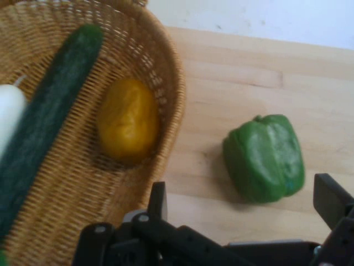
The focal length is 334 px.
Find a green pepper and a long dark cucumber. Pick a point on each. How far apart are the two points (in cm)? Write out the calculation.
Green pepper: pixel (265, 158), depth: about 31.8 cm
Long dark cucumber: pixel (49, 110), depth: about 33.7 cm
Difference in the image plane: about 21.6 cm
Depth difference = 33.7 - 31.8 = 1.9 cm
Distance = sqrt(difference in the image plane^2 + depth difference^2) = sqrt(21.6^2 + 1.9^2) = 21.7 cm
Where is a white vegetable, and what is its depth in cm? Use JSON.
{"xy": [8, 119], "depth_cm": 33.3}
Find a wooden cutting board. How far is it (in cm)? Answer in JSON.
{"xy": [249, 72], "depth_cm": 41.6}
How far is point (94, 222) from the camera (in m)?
0.338
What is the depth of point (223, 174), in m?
0.369
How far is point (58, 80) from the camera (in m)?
0.349
